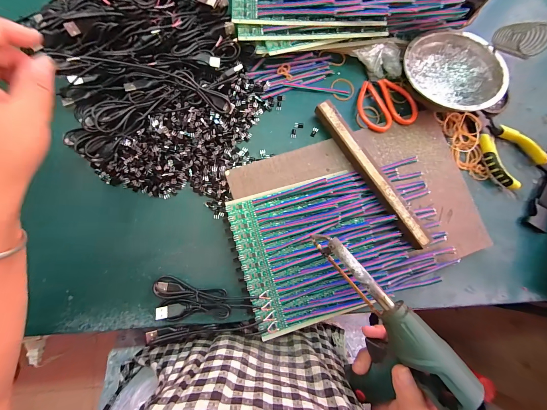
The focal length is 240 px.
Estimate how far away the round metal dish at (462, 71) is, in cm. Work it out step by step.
Edges: (403, 70), (508, 70)
Real size ≈ 14.3 cm
Apparent size = 508 − 403 = 105 px
Depth = focal length × real size ÷ apparent size = 240 × 14.3 ÷ 105 = 32.7 cm
